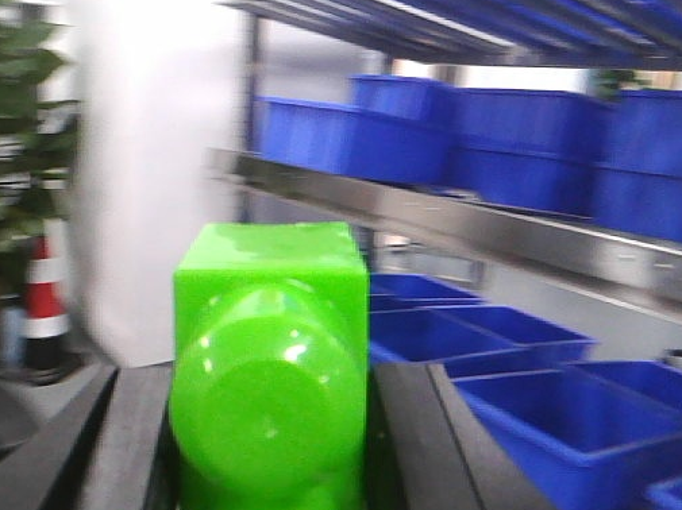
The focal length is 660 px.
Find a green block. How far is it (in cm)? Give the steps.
Position in the image: (269, 358)
Endpoints: (169, 396), (366, 399)
Apparent span = sqrt((366 - 169)**2 + (399 - 396)**2) = 197 px
Actual span ~ 2.7 cm
Depth = focal length * actual span / apparent span = 660 * 2.7 / 197 = 9.0 cm
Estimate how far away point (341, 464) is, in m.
0.090
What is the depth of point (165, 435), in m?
0.093
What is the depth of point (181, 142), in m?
2.075
